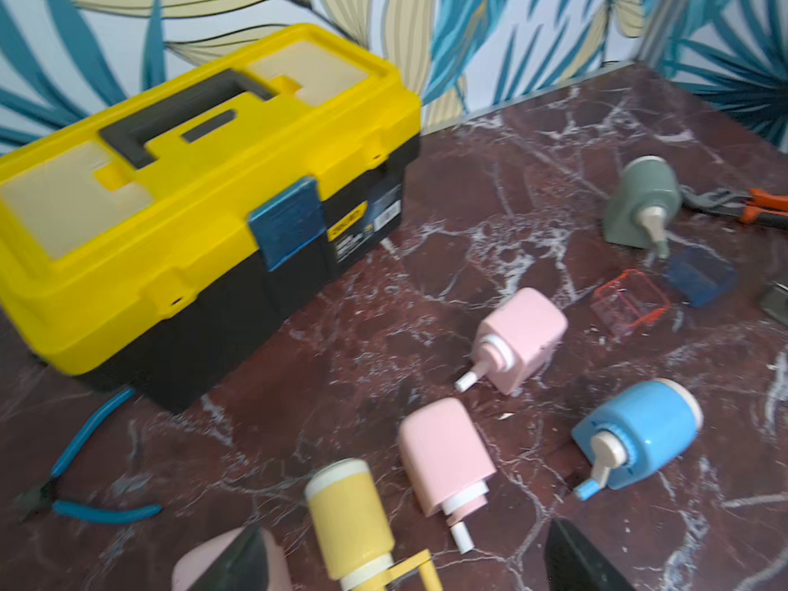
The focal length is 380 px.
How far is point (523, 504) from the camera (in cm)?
33.8
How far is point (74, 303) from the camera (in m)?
0.230
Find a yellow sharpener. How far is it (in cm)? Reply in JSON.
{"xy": [348, 525], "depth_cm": 25.1}
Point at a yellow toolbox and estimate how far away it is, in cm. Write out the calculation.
Location: (181, 176)
Opposite edges: (10, 320), (420, 134)
Apparent size = √((420 − 10)² + (320 − 134)²) = 450 px
Actual size ≈ 34.7 cm
Depth = focal length × actual size / apparent size = 380 × 34.7 / 450 = 29.3 cm
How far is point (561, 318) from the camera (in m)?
0.345
